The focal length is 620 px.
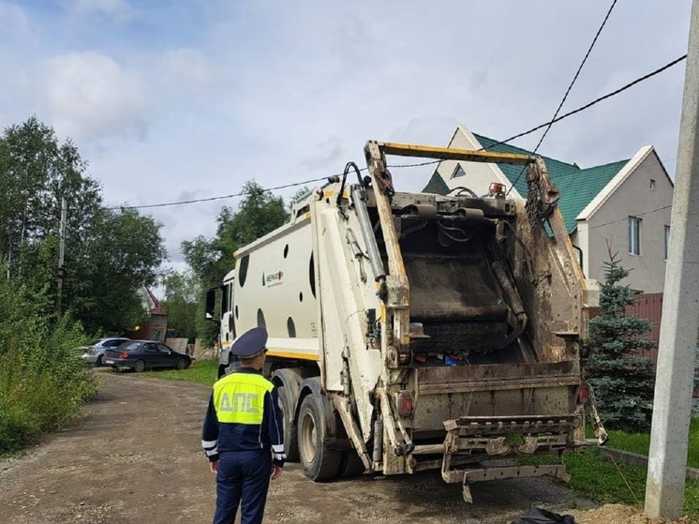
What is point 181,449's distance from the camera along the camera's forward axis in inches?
325

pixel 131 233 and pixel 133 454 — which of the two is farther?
pixel 131 233

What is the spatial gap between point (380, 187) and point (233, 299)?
580cm

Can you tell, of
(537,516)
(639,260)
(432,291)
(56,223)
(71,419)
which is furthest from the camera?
(56,223)

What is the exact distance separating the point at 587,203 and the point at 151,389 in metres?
13.6

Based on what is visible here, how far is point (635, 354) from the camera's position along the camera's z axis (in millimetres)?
8656

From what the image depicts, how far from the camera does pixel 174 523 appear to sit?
5.21 metres

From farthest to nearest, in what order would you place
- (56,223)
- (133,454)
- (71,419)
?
(56,223) > (71,419) > (133,454)

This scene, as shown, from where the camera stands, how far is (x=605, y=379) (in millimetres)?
8391

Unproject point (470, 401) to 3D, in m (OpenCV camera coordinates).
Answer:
(0.98, 1.13, 5.05)

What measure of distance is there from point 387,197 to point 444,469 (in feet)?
7.37

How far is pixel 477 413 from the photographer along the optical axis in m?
5.09

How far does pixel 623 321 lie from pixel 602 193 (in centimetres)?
1111

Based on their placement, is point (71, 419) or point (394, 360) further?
point (71, 419)

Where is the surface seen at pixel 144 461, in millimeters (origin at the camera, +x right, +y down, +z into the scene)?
(-2475, 2413, 7547)

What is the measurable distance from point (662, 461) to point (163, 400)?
11658 mm

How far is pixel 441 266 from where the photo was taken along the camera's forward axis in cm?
649

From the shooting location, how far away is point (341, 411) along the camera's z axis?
18.5ft

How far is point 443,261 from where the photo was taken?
6523mm

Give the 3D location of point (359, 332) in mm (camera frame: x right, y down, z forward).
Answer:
(84, 598, 5309)

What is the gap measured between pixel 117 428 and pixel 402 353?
6944 millimetres

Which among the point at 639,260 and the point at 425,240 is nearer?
the point at 425,240

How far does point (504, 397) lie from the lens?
5.16m
